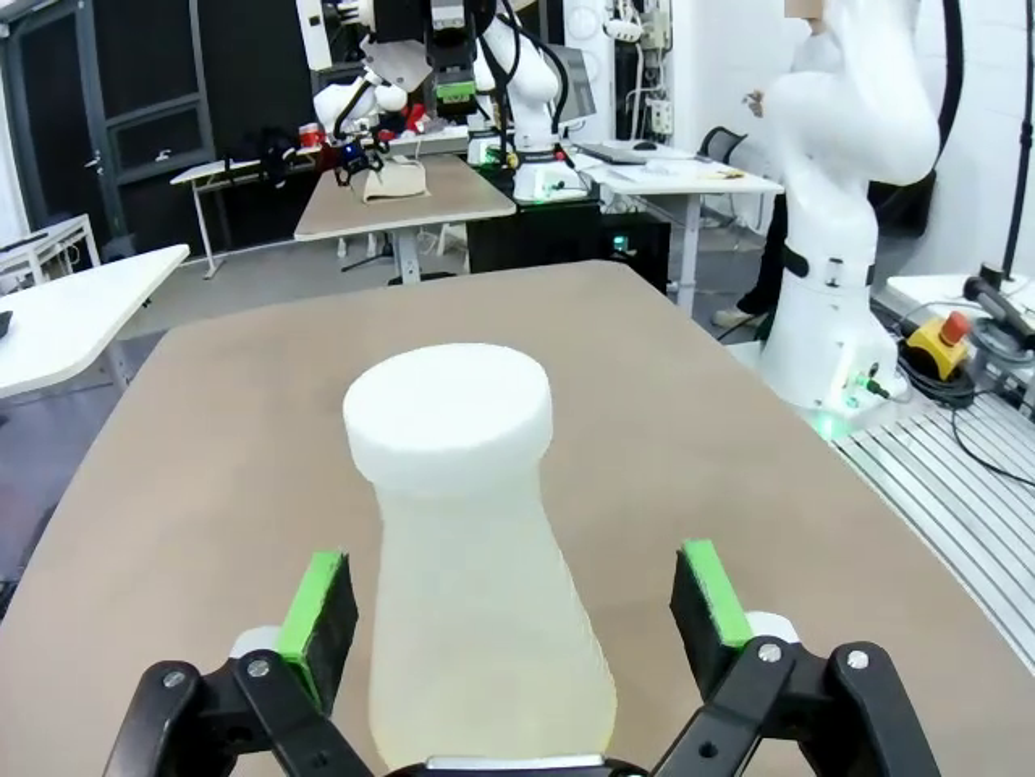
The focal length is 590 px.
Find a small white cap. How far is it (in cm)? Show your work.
Pixel: (443, 420)
Endpoints: (348, 433), (549, 404)
Span in pixels = sqrt((549 - 348)^2 + (433 - 404)^2) = 203 px
True span: about 4.8 cm
Depth = focal length * true span / span in pixels = 590 * 4.8 / 203 = 14.0 cm
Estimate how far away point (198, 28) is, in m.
3.077
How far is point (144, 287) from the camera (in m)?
0.837
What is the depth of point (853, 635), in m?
0.249
